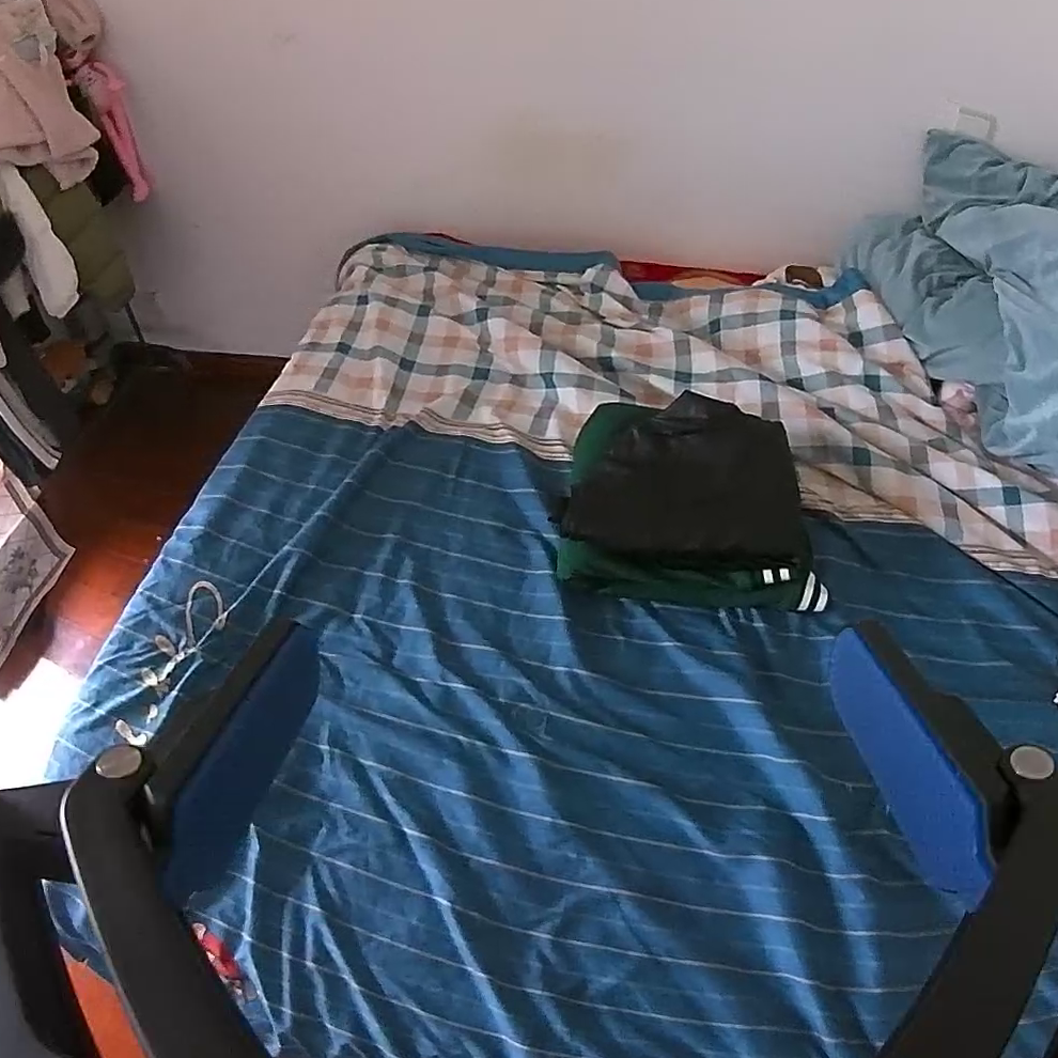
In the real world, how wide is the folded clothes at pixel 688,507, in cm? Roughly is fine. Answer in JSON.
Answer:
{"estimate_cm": 31}
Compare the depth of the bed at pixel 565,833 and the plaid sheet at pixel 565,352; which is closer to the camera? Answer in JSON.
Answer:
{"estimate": "bed"}
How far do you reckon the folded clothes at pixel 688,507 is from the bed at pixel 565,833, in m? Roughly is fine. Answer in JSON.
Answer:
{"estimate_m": 0.42}
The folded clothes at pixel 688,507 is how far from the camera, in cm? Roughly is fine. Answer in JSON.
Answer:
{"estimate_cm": 81}
